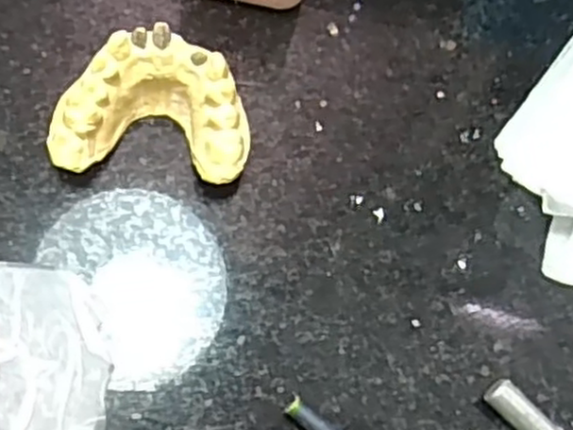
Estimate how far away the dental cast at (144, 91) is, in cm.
21.0
